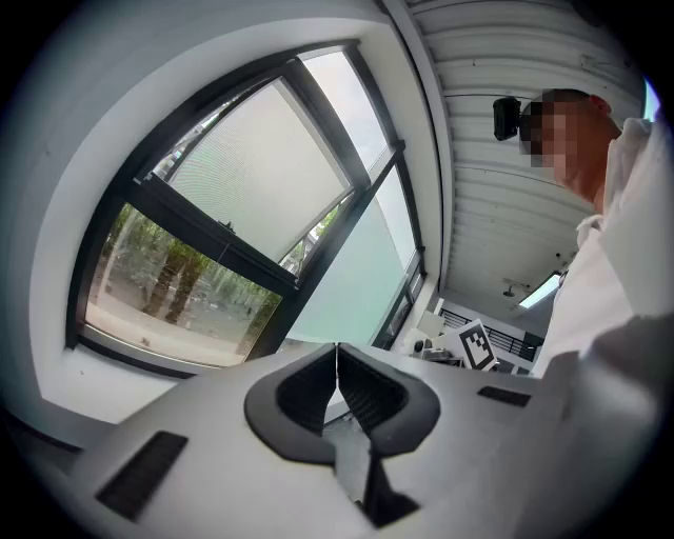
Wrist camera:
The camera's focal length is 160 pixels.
What's the range from the camera to the blind @ (258, 175)?

I'd estimate 72.8 cm.

What's the distance from my viewpoint to the surface at (415, 151)?

I'd say 116.9 cm.

nearer the camera? the surface at (233, 220) or the surface at (414, 238)

Going with the surface at (233, 220).

Compute the depth of the surface at (360, 184) in camera coordinates.

Maybe 96.0 cm.

Relative to the camera, is the surface at (216, 295) farther off than the surface at (187, 263)?

yes

